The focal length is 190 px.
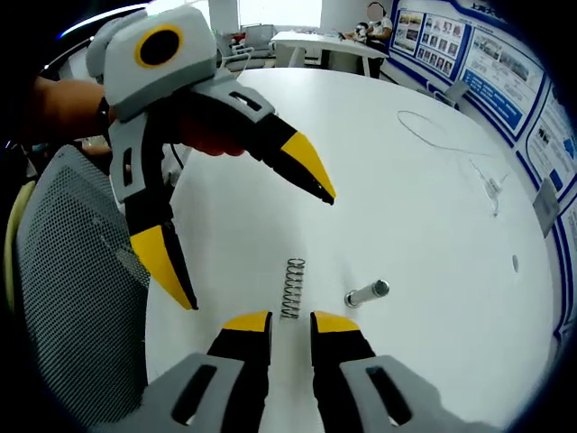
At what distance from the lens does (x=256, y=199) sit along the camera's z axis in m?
0.20

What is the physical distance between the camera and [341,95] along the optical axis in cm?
36.3

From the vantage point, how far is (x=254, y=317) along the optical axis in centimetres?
9.6

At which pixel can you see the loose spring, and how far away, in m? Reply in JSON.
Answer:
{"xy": [294, 286], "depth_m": 0.160}

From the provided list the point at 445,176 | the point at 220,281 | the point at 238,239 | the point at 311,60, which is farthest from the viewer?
the point at 311,60

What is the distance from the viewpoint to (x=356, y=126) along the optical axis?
28.9 cm

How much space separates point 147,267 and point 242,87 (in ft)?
0.42

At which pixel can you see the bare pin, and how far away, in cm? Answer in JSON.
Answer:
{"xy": [365, 294], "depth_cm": 11.8}

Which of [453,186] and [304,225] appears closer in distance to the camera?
[304,225]

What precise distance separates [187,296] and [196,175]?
0.621ft

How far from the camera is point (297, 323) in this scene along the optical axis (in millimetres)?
144

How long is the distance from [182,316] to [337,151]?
275mm

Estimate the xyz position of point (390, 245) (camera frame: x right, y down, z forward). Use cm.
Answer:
(10.5, 2.4, 18.1)

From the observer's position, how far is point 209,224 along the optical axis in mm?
189

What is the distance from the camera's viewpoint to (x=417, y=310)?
0.15m

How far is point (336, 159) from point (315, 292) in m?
0.17

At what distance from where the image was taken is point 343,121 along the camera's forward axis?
0.29m

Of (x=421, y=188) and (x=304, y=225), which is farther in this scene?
(x=421, y=188)

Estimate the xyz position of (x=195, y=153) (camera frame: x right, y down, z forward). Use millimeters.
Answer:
(-145, -104, 246)
